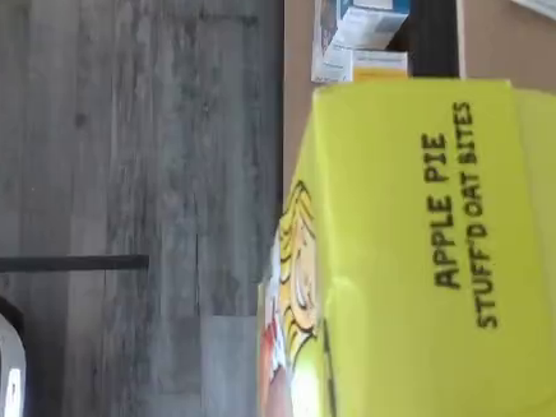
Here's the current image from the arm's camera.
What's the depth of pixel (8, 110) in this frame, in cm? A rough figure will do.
Its depth is about 104 cm.
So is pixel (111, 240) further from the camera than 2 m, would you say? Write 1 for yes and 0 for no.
0
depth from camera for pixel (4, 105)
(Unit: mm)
Roughly 1038 mm.
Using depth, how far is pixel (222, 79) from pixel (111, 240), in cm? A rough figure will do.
The distance is about 27 cm.
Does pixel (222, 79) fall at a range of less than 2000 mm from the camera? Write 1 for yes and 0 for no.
1
